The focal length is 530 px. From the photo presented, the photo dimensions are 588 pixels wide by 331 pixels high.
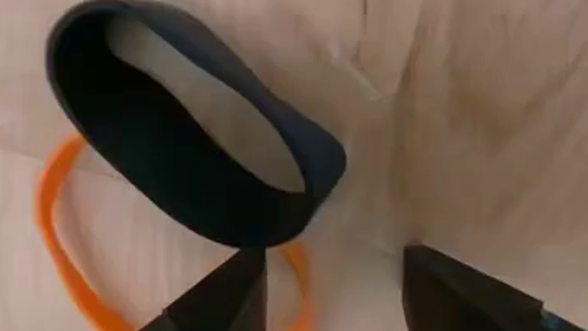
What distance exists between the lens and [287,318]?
0.12 metres

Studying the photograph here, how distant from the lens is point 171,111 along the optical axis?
102 millimetres

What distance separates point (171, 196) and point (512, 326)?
2.34 inches

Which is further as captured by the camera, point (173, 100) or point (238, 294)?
point (173, 100)

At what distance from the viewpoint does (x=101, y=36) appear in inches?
3.83

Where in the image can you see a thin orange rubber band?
(85, 268)

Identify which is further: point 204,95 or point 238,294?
point 204,95

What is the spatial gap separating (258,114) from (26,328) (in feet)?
0.26

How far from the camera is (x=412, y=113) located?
9.8cm

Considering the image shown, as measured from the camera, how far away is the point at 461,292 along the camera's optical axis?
81 millimetres

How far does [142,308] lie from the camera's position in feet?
0.39

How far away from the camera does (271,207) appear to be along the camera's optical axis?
0.329 feet

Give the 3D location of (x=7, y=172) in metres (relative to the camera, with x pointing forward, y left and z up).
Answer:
(0.112, 0.062, -0.001)

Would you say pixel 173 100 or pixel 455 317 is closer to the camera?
pixel 455 317

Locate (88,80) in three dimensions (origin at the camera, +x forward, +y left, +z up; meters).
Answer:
(0.093, 0.037, 0.015)

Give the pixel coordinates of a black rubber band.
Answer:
[194, 147]

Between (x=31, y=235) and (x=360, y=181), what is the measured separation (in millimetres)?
74

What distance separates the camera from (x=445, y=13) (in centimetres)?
9.2
